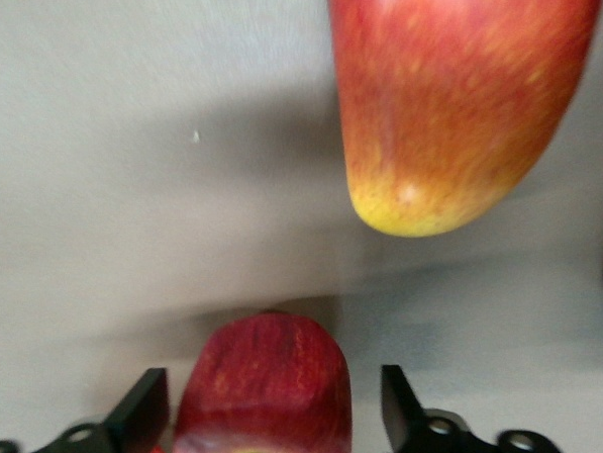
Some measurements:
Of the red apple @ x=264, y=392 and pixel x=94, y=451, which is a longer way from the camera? the red apple @ x=264, y=392
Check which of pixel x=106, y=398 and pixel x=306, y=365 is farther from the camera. pixel x=106, y=398
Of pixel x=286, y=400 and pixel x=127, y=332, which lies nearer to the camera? pixel x=286, y=400
